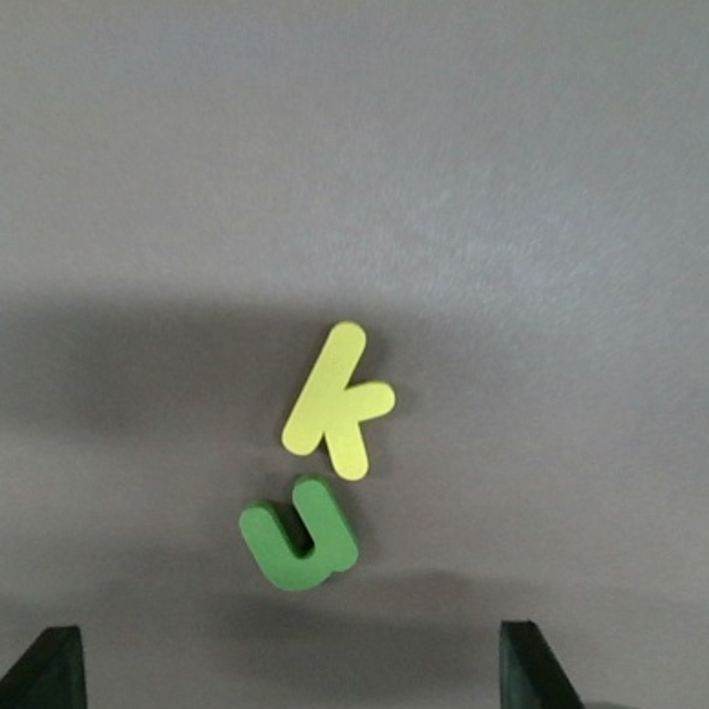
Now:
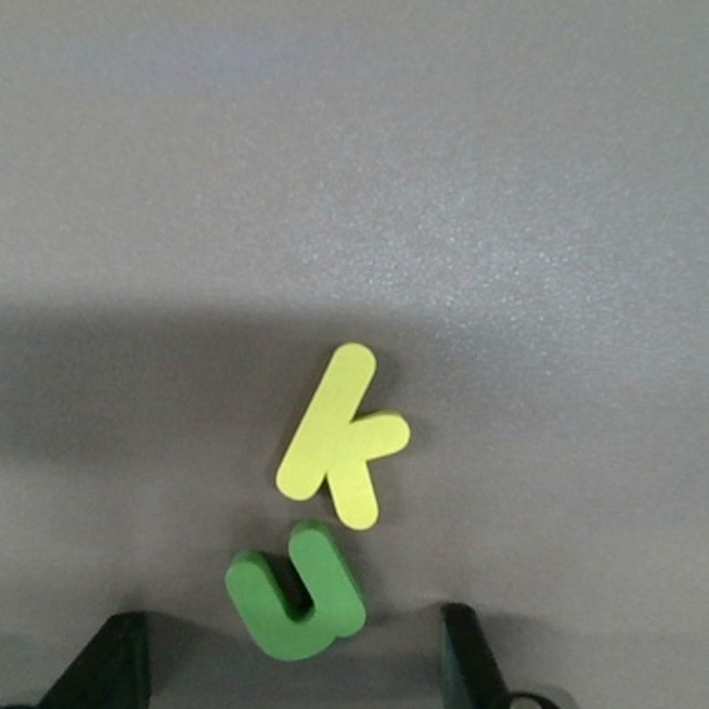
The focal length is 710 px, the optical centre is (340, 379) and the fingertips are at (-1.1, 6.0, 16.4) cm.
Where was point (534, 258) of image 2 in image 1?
[503, 249]
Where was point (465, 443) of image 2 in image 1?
[444, 408]
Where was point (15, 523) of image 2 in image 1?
[60, 475]
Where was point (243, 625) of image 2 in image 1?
[255, 562]
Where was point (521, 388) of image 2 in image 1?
[492, 361]
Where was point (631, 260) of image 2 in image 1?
[588, 250]
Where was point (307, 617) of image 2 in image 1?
[309, 555]
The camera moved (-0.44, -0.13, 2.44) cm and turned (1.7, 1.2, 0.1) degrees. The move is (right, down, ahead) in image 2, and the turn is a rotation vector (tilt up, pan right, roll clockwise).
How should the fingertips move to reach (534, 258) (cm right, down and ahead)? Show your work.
Match in image 1: (503, 249)
Lens distortion: small
With the camera's turn undone = (503, 249) rotated by (-1.7, -1.2, -0.1) degrees = (486, 271)
Disparity in x = 486 − 534 = -48 px
Pixels from centre = 486 − 340 = 146 px
Depth = (focal length × move right − pixels from centre × move ahead) / disparity = (710 × (-0.44) − 146 × 2.44) / (-48) = (-312.4 − 356.24) / (-48) = -668.64 / (-48) = 13.9 cm
Right of the camera = (x − centre x) × depth / focal length = (534 − 340) × 13.9 / 710 = 3.8 cm
Down from the camera = (y − centre y) × depth / focal length = (258 − 379) × 13.9 / 710 = -2.4 cm
From the fingertips = (right, down, depth) − fingertips = (3.8, -2.4, 13.9) − (-1.1, 6.0, 16.4) = (4.9, -8.4, -2.5) cm
If I closed now, would that point be between the fingertips? no
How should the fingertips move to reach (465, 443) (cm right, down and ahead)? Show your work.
Match in image 1: (444, 408)
Lens distortion: small
With the camera's turn undone = (444, 408) rotated by (-1.7, -1.2, -0.1) degrees = (429, 429)
Disparity in x = 429 − 465 = -36 px
Pixels from centre = 429 − 340 = 89 px
Depth = (focal length × move right − pixels from centre × move ahead) / disparity = (710 × (-0.44) − 89 × 2.44) / (-36) = (-312.4 − 217.16) / (-36) = -529.56 / (-36) = 14.7 cm
Right of the camera = (x − centre x) × depth / focal length = (465 − 340) × 14.7 / 710 = 2.6 cm
Down from the camera = (y − centre y) × depth / focal length = (443 − 379) × 14.7 / 710 = 1.3 cm
From the fingertips = (right, down, depth) − fingertips = (2.6, 1.3, 14.7) − (-1.1, 6.0, 16.4) = (3.7, -4.7, -1.7) cm
If I closed now, would that point be between the fingertips? no
